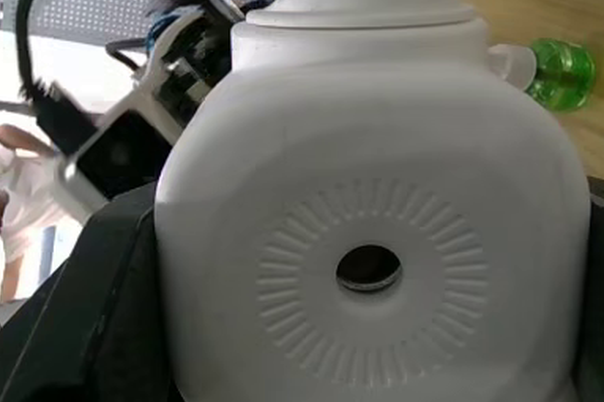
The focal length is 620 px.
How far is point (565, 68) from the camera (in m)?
0.365
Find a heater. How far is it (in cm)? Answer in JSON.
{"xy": [369, 251], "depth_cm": 8.1}
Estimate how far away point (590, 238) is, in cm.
8.0
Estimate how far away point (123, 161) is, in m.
0.245
